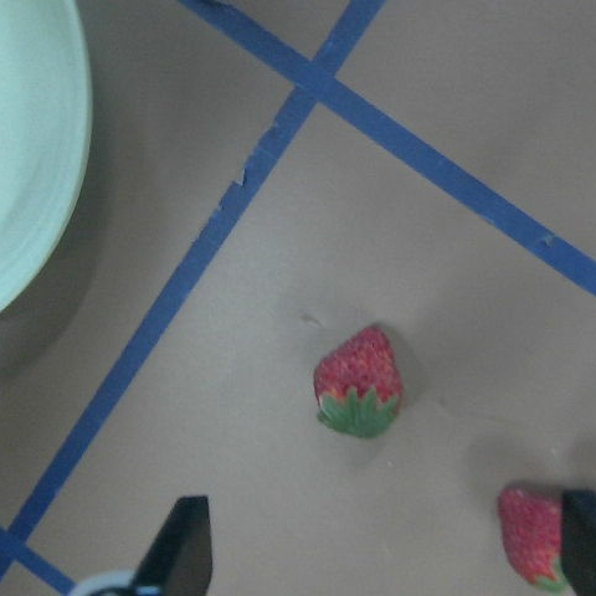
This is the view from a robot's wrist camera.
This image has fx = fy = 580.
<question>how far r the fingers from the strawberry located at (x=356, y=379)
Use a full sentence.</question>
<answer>The separation between the fingertips and the strawberry located at (x=356, y=379) measures 1.8 inches.</answer>
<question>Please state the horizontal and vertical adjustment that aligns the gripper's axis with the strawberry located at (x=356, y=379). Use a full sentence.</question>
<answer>To line the gripper up with the strawberry located at (x=356, y=379) in its own frame, it should move 0.3 inches to the left and 1.1 inches up.</answer>
